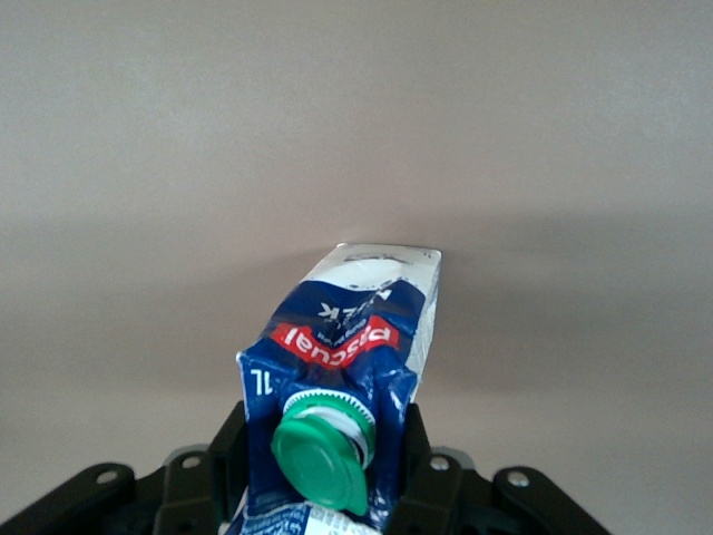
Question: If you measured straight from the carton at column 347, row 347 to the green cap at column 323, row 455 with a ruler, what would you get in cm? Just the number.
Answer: 3.7

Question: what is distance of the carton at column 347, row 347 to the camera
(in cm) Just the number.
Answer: 15.0

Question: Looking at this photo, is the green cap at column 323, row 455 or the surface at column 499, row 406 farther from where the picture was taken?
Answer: surface at column 499, row 406

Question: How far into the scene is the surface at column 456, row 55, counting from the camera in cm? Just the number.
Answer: 27.8

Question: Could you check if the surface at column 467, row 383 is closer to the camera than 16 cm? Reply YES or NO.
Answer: NO

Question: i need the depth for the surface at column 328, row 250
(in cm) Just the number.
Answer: 31.4

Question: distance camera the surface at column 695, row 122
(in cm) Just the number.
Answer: 28.3

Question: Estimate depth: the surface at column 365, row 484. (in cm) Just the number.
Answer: 13.8

